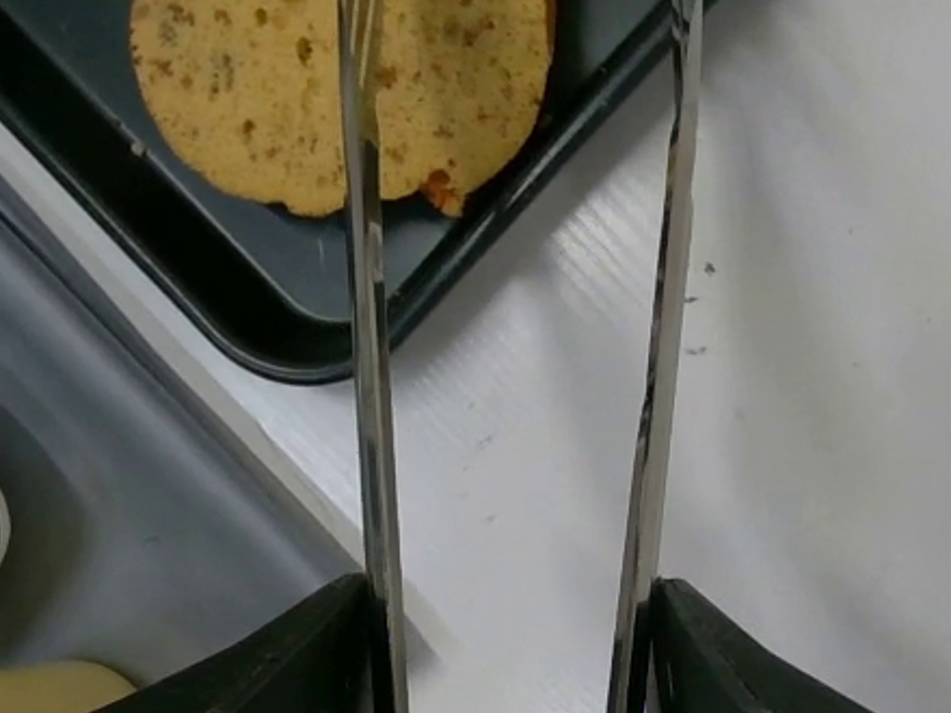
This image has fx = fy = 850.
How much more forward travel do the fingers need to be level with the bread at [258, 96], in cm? Around 13.2 cm to go.
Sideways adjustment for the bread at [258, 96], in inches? From here, 2.7 in to the left.
